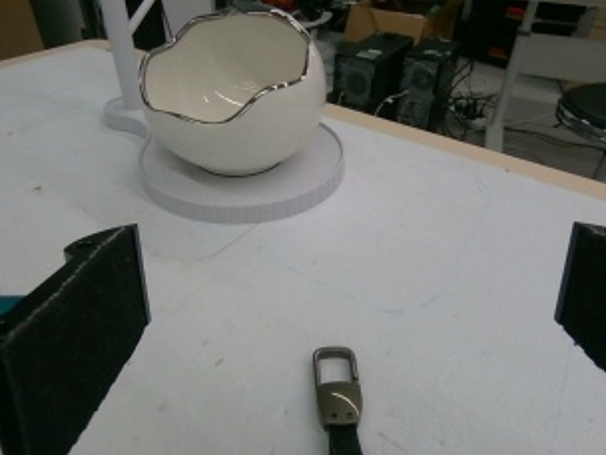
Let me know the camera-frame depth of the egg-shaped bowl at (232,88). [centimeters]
around 36.2 cm

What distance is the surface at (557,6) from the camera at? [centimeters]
around 217.8 cm

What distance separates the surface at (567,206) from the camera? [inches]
around 13.1 in

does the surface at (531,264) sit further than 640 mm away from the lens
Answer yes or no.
no

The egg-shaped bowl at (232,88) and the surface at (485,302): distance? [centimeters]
around 25.5 cm

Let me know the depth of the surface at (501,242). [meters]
around 0.296 m

